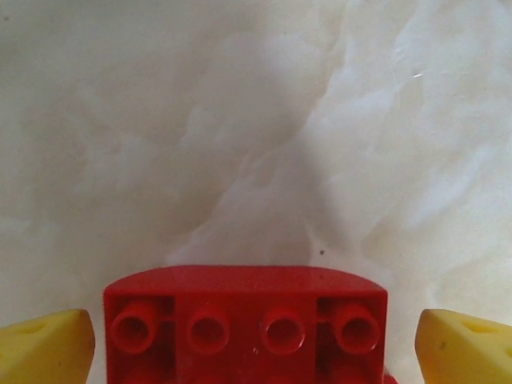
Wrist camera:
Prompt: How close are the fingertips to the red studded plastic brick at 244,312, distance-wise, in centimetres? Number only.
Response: 1.5

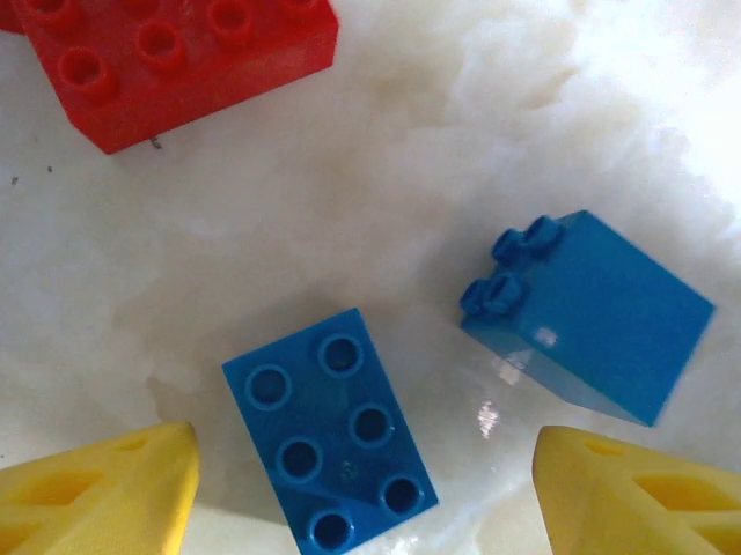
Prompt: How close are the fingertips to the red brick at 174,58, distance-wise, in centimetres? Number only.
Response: 9.1

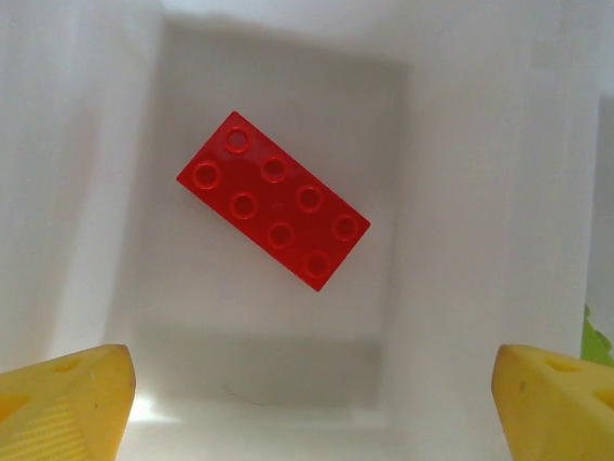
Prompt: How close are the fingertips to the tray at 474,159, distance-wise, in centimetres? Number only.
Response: 7.3

